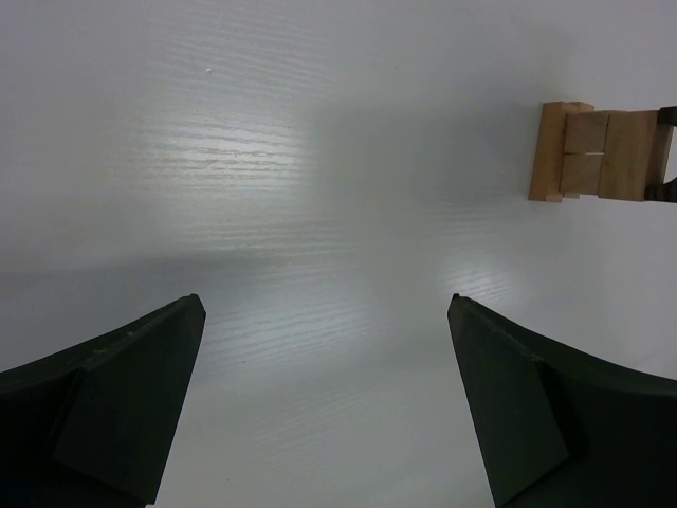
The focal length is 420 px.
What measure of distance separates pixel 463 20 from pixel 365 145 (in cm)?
10.8

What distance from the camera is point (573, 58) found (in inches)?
12.86

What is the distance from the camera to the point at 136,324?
0.11 metres

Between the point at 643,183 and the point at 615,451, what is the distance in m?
0.28

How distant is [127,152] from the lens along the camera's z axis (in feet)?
0.56

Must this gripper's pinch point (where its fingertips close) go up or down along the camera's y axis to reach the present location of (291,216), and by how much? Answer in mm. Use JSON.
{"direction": "up", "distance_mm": 38}

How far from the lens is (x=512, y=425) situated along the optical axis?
0.323ft

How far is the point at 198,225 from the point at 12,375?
0.12 metres

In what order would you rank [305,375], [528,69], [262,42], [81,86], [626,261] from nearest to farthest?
[81,86], [262,42], [305,375], [528,69], [626,261]

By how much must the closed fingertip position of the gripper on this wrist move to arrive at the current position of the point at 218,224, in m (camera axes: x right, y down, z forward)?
(-0.052, -0.033, 0.048)

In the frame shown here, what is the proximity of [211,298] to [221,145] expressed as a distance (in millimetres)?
73

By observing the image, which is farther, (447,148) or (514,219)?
(514,219)

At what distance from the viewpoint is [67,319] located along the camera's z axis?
17.0 centimetres

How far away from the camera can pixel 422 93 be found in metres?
0.25

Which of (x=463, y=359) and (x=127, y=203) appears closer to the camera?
(x=463, y=359)

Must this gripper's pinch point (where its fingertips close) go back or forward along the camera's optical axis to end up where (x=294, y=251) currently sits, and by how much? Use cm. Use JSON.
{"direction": "forward", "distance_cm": 7.4}

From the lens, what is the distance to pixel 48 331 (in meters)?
0.17

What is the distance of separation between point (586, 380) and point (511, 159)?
0.27m

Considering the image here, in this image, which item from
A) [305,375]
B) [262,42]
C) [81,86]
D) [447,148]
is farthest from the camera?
[447,148]

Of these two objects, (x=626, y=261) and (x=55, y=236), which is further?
(x=626, y=261)

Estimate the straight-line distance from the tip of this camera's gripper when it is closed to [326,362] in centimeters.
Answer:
11.0

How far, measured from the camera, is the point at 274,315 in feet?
0.73

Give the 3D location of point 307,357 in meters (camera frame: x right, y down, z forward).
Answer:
(-0.020, 0.060, 0.241)

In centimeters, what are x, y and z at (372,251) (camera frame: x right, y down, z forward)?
(1.8, -0.2, 25.2)

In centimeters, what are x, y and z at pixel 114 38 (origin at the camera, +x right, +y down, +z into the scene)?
(-8.9, -8.4, 16.0)

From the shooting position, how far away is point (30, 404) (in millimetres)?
68

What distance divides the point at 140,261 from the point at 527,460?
0.16m
